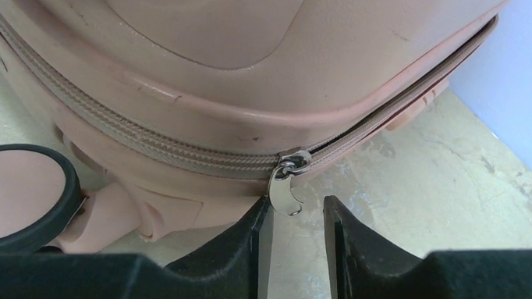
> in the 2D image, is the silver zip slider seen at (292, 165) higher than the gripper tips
yep
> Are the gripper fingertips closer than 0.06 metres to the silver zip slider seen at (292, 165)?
yep
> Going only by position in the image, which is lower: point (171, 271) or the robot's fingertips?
point (171, 271)
